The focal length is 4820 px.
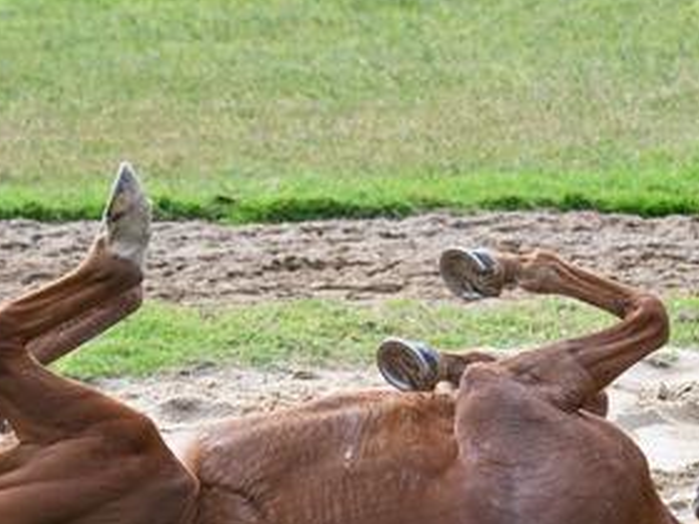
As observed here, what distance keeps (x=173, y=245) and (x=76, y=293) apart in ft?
39.2

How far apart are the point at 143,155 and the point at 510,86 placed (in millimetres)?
4672

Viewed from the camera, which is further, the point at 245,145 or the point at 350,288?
the point at 245,145

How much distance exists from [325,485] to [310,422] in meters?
0.42

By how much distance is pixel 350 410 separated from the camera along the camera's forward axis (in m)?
13.0

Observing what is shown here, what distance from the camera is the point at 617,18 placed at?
127ft

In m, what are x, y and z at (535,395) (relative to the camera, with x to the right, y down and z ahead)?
(0.50, 0.36, 12.99)

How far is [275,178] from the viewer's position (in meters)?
27.8

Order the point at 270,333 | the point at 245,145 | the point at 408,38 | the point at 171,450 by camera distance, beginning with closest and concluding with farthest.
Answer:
the point at 171,450
the point at 270,333
the point at 245,145
the point at 408,38

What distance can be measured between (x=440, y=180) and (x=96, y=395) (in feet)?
50.2

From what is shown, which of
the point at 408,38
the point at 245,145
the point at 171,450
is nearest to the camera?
the point at 171,450

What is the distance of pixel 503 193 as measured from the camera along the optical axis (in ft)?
86.4

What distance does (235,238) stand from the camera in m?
24.9

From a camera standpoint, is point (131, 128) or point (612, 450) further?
point (131, 128)

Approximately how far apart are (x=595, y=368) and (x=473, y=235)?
36.8 feet

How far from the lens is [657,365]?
1968cm

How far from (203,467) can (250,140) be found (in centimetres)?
1768

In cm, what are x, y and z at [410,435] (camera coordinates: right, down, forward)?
(16, 46, 1287)

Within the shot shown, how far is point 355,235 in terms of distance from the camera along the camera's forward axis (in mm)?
24848

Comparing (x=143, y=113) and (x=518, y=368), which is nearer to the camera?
(x=518, y=368)

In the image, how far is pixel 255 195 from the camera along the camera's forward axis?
26.5 metres

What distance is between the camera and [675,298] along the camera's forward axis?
2205 cm

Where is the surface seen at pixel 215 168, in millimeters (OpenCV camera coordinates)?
(-790, -554, 28621)
